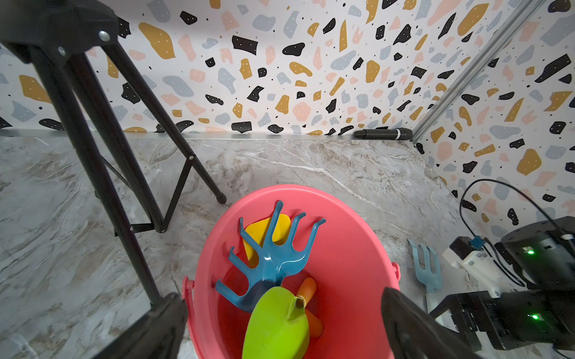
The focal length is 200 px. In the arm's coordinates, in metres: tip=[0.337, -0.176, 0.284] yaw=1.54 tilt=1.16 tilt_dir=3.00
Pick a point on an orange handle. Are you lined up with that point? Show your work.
Orange handle: at (308, 287)
Where the gripper would land if lowered vertically: (250, 331)
Error right in the picture ≈ 0.101 m
Error up in the picture ≈ 0.068 m
Picture right, in the arm's axes = (cos(yaw), sin(yaw)) = (cos(1.54), sin(1.54)) = (0.031, 1.000)
Picture up, in the arm's axes = (-sin(yaw), cos(yaw)) = (-1.000, 0.031)
Move = error right × picture right + error up × picture up = 0.101 × (0.031, 1.000) + 0.068 × (-1.000, 0.031) = (-0.065, 0.103) m
Goal = tip + move = (0.337, -0.176) + (-0.065, 0.103) = (0.272, -0.073) m
Length of the move = √((-0.065)² + 0.103²) = 0.122 m
Lined up (within 0.02 m)? 0.122 ≥ 0.02, so no
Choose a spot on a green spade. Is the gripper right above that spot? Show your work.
Green spade: at (278, 327)
Where the gripper would land if lowered vertically: (250, 331)
Error right in the picture ≈ 0.029 m
Error up in the picture ≈ 0.005 m
Picture right, in the arm's axes = (cos(yaw), sin(yaw)) = (cos(1.54), sin(1.54)) = (0.031, 1.000)
Picture up, in the arm's axes = (-sin(yaw), cos(yaw)) = (-1.000, 0.031)
Move = error right × picture right + error up × picture up = 0.029 × (0.031, 1.000) + 0.005 × (-1.000, 0.031) = (-0.004, 0.029) m
Goal = tip + move = (0.337, -0.176) + (-0.004, 0.029) = (0.333, -0.147) m
Length of the move = √((-0.004)² + 0.029²) = 0.029 m
Lined up (within 0.02 m)? 0.029 ≥ 0.02, so no
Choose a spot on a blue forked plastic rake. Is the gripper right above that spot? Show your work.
Blue forked plastic rake: at (282, 262)
Where the gripper would land if lowered vertically: (250, 331)
Error right in the picture ≈ 0.040 m
Error up in the picture ≈ 0.077 m
Picture right, in the arm's axes = (cos(yaw), sin(yaw)) = (cos(1.54), sin(1.54)) = (0.031, 1.000)
Picture up, in the arm's axes = (-sin(yaw), cos(yaw)) = (-1.000, 0.031)
Move = error right × picture right + error up × picture up = 0.040 × (0.031, 1.000) + 0.077 × (-1.000, 0.031) = (-0.076, 0.042) m
Goal = tip + move = (0.337, -0.176) + (-0.076, 0.042) = (0.261, -0.134) m
Length of the move = √((-0.076)² + 0.042²) = 0.087 m
Lined up (within 0.02 m)? 0.087 ≥ 0.02, so no
